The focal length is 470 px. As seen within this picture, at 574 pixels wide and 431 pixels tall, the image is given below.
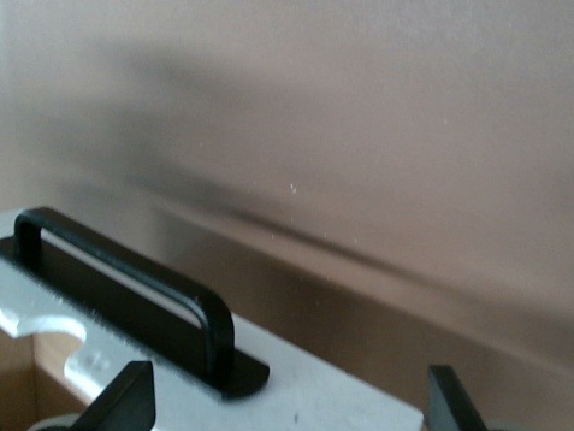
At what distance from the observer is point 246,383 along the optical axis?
7.79 inches

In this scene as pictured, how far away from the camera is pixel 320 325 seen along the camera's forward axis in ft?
1.20

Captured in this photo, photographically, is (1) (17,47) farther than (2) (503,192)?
Yes

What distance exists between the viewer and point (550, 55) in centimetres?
22.9

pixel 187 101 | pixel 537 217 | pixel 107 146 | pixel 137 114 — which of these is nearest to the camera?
pixel 537 217

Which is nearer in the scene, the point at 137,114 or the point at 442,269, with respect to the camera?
the point at 442,269

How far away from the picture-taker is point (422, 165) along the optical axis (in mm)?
285

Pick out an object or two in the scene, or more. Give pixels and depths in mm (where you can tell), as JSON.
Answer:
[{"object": "handle", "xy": [130, 288]}, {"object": "drawer", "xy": [299, 414], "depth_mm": 190}]

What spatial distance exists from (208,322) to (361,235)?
0.16 m

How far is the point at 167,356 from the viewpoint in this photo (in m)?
0.21

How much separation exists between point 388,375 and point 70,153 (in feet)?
1.31

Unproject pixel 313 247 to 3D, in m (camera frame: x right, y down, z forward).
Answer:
(0.020, 0.024, 0.351)

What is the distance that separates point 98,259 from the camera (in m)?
0.24

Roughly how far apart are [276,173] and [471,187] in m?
0.15

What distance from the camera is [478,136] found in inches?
10.27

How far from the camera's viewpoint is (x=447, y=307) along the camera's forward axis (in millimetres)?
299

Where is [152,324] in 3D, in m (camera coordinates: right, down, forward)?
(-0.064, 0.052, 0.229)
